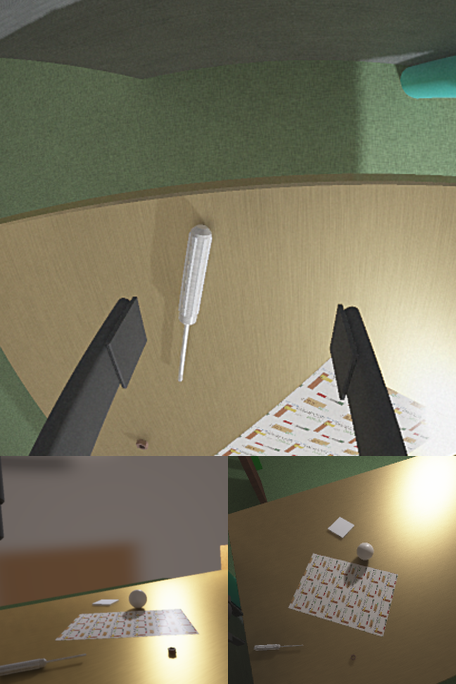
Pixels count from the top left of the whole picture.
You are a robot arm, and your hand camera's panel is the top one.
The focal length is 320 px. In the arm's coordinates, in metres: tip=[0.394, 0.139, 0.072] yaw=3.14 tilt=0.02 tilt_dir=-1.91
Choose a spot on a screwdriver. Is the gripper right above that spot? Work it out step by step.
Screwdriver: at (193, 282)
Spot straight below the gripper: (249, 227)
Error right in the picture ~ -0.036 m
Error up in the picture ~ -0.034 m
Picture right, in the arm's axes = (cos(yaw), sin(yaw)) = (cos(3.14), sin(3.14)) = (-1.000, 0.002)
Picture up, in the arm's axes = (-sin(yaw), cos(yaw)) = (-0.002, -1.000)
Move = error right * picture right + error up * picture up = -0.036 * (-1.000, 0.002) + (-0.034) * (-0.002, -1.000) = (0.036, 0.034) m
Target = tip + move = (0.394, 0.139) + (0.036, 0.034) = (0.430, 0.173) m
Distance to move = sqrt(0.036**2 + 0.034**2) = 0.050 m
Lined up (within 0.02 m)? 0.050 >= 0.02, so no
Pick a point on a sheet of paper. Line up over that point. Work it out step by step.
Sheet of paper: at (306, 447)
Spot straight below the gripper: (249, 227)
Error right in the picture ~ 0.060 m
Error up in the picture ~ -0.249 m
Picture right, in the arm's axes = (cos(yaw), sin(yaw)) = (cos(3.14), sin(3.14)) = (-1.000, 0.002)
Picture up, in the arm's axes = (-sin(yaw), cos(yaw)) = (-0.002, -1.000)
Move = error right * picture right + error up * picture up = 0.060 * (-1.000, 0.002) + (-0.249) * (-0.002, -1.000) = (-0.060, 0.249) m
Target = tip + move = (0.394, 0.139) + (-0.060, 0.249) = (0.334, 0.388) m
Distance to move = sqrt((-0.060)**2 + 0.249**2) = 0.256 m
Lined up before moving (within 0.02 m)? 0.256 >= 0.02, so no
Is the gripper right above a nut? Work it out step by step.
Nut: at (142, 444)
Spot straight below the gripper: (249, 227)
Error right in the picture ~ -0.126 m
Error up in the picture ~ -0.254 m
Picture right, in the arm's axes = (cos(yaw), sin(yaw)) = (cos(3.14), sin(3.14)) = (-1.000, 0.002)
Picture up, in the arm's axes = (-sin(yaw), cos(yaw)) = (-0.002, -1.000)
Move = error right * picture right + error up * picture up = -0.126 * (-1.000, 0.002) + (-0.254) * (-0.002, -1.000) = (0.127, 0.254) m
Target = tip + move = (0.394, 0.139) + (0.127, 0.254) = (0.521, 0.393) m
Distance to move = sqrt(0.127**2 + 0.254**2) = 0.284 m
Lined up (within 0.02 m)? 0.284 >= 0.02, so no
